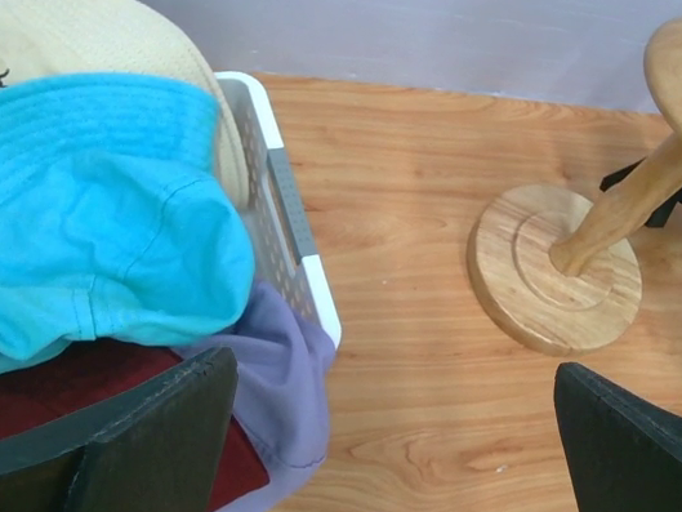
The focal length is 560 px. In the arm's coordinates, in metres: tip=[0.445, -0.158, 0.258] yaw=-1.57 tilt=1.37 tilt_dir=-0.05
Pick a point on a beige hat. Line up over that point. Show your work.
Beige hat: at (8, 38)
Going straight down, the gripper lands at: (301, 498)
Offset right in the picture ≈ -0.202 m
Offset up in the picture ≈ 0.220 m
Picture right, in the arm's axes = (cos(yaw), sin(yaw)) = (cos(-1.57), sin(-1.57)) = (0.001, -1.000)
Picture up, in the arm's axes = (-sin(yaw), cos(yaw)) = (1.000, 0.001)
Move = offset right × picture right + offset up × picture up = -0.202 × (0.001, -1.000) + 0.220 × (1.000, 0.001) = (0.220, 0.202) m
Target = tip + move = (0.445, -0.158) + (0.220, 0.202) = (0.665, 0.044) m
Length of the move = √(0.220² + 0.202²) = 0.299 m
Lined up already (within 0.02 m)? 0.299 ≥ 0.02, so no
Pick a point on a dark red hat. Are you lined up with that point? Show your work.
Dark red hat: at (35, 403)
Going straight down, the gripper lands at: (301, 498)
Offset right in the picture ≈ -0.130 m
Offset up in the picture ≈ 0.016 m
Picture right, in the arm's axes = (cos(yaw), sin(yaw)) = (cos(-1.57), sin(-1.57)) = (0.001, -1.000)
Picture up, in the arm's axes = (-sin(yaw), cos(yaw)) = (1.000, 0.001)
Move = offset right × picture right + offset up × picture up = -0.130 × (0.001, -1.000) + 0.016 × (1.000, 0.001) = (0.016, 0.130) m
Target = tip + move = (0.445, -0.158) + (0.016, 0.130) = (0.461, -0.028) m
Length of the move = √(0.016² + 0.130²) = 0.131 m
Lined up (within 0.02 m)? 0.131 ≥ 0.02, so no
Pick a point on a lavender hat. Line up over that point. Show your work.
Lavender hat: at (284, 359)
Going straight down, the gripper lands at: (301, 498)
Offset right in the picture ≈ -0.025 m
Offset up in the picture ≈ 0.053 m
Picture right, in the arm's axes = (cos(yaw), sin(yaw)) = (cos(-1.57), sin(-1.57)) = (0.001, -1.000)
Picture up, in the arm's axes = (-sin(yaw), cos(yaw)) = (1.000, 0.001)
Move = offset right × picture right + offset up × picture up = -0.025 × (0.001, -1.000) + 0.053 × (1.000, 0.001) = (0.053, 0.025) m
Target = tip + move = (0.445, -0.158) + (0.053, 0.025) = (0.498, -0.133) m
Length of the move = √(0.053² + 0.025²) = 0.059 m
Lined up already (within 0.02 m)? 0.059 ≥ 0.02, so no
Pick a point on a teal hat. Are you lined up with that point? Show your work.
Teal hat: at (35, 231)
Going straight down, the gripper lands at: (301, 498)
Offset right in the picture ≈ -0.171 m
Offset up in the picture ≈ 0.123 m
Picture right, in the arm's axes = (cos(yaw), sin(yaw)) = (cos(-1.57), sin(-1.57)) = (0.001, -1.000)
Picture up, in the arm's axes = (-sin(yaw), cos(yaw)) = (1.000, 0.001)
Move = offset right × picture right + offset up × picture up = -0.171 × (0.001, -1.000) + 0.123 × (1.000, 0.001) = (0.123, 0.171) m
Target = tip + move = (0.445, -0.158) + (0.123, 0.171) = (0.568, 0.013) m
Length of the move = √(0.123² + 0.171²) = 0.211 m
Lined up (within 0.02 m)? 0.211 ≥ 0.02, so no
